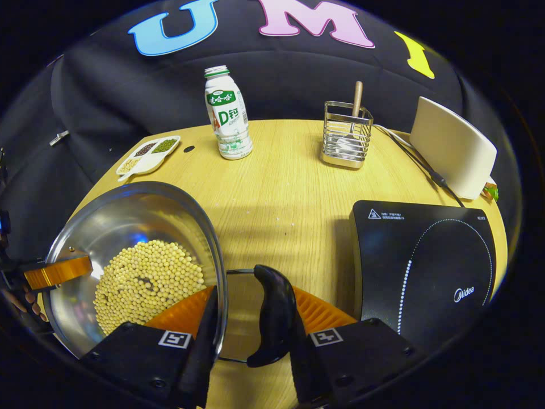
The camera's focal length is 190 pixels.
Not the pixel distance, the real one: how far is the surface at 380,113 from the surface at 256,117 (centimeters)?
46.9 centimeters
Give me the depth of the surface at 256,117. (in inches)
22.6 inches
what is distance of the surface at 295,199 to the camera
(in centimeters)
25.7 centimeters
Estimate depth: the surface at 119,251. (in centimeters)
17.6 centimeters
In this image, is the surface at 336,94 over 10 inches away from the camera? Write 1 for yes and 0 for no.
1
